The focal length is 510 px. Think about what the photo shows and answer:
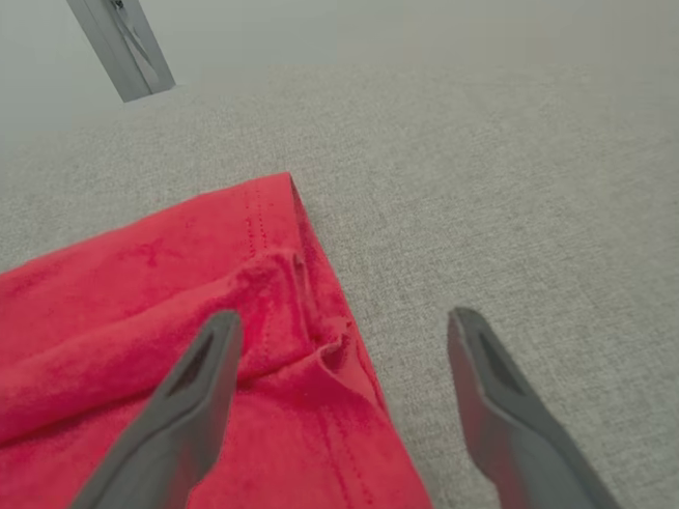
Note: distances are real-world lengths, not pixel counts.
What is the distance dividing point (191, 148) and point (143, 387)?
0.152 meters

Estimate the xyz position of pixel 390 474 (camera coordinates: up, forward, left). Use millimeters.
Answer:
(-52, 119, -12)

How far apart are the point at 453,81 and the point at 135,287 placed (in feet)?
0.601

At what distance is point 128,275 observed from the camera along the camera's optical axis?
0.168m

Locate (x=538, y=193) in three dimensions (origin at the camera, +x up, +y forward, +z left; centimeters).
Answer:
(2.2, 18.9, -7.3)

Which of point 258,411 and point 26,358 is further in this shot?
point 26,358

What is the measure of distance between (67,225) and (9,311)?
77 mm

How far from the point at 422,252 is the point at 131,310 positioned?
3.84 inches

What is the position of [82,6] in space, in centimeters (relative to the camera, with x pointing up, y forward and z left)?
(27.0, 56.7, 28.1)

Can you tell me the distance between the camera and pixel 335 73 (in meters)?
0.298

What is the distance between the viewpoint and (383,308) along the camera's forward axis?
16.4 cm

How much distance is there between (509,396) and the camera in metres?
0.085

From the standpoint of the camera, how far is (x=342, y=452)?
12.4 cm

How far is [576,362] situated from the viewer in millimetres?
138

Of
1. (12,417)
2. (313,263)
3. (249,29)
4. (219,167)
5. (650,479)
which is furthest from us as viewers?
(249,29)

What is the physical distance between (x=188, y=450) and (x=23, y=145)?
317 mm

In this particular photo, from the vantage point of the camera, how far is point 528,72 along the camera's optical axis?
25.2cm

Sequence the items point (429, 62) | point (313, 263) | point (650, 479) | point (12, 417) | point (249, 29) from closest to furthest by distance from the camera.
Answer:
point (650, 479), point (12, 417), point (313, 263), point (429, 62), point (249, 29)

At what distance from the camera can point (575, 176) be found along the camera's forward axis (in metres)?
0.191

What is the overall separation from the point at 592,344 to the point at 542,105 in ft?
0.421

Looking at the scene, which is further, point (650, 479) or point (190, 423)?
point (650, 479)

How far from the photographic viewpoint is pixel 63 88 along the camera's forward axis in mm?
613

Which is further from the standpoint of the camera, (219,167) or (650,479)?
(219,167)
